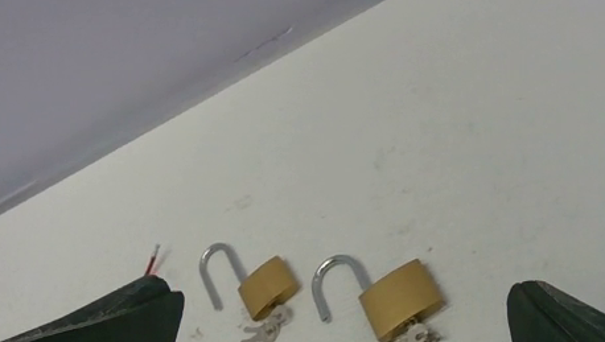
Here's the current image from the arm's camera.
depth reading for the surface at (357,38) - 73 centimeters
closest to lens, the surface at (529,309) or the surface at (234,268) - the surface at (529,309)
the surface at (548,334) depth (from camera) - 11 centimeters
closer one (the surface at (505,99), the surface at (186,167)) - the surface at (505,99)
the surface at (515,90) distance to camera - 57 centimeters
